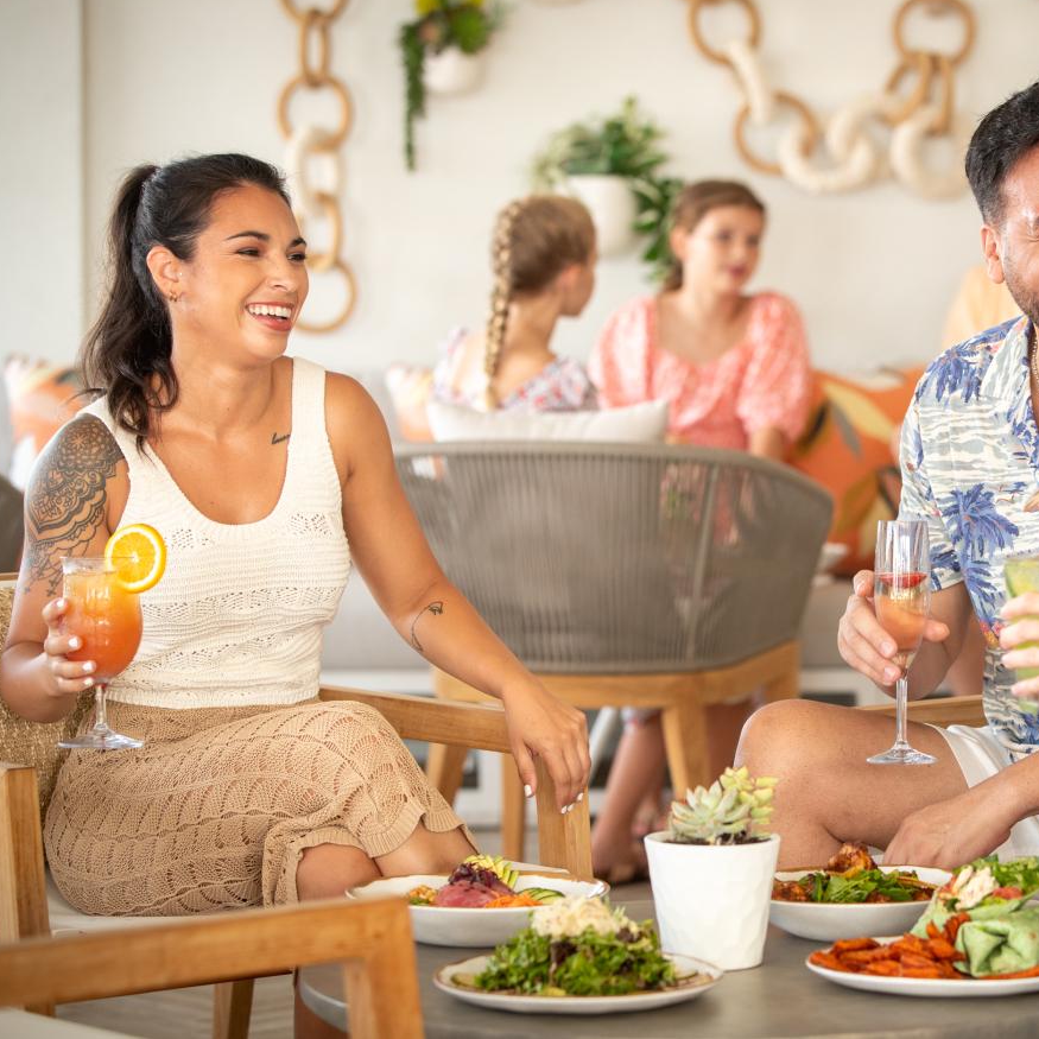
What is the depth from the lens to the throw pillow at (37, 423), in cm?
493.0
